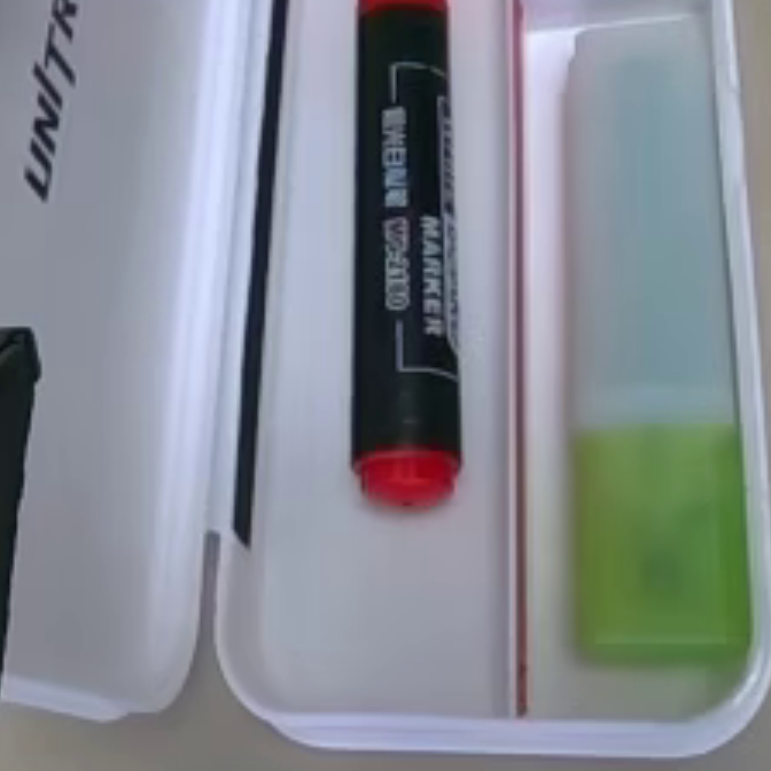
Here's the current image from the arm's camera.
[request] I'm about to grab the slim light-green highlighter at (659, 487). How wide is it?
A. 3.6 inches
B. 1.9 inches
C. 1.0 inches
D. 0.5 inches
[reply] C
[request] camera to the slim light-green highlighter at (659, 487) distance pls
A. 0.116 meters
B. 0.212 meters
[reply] B
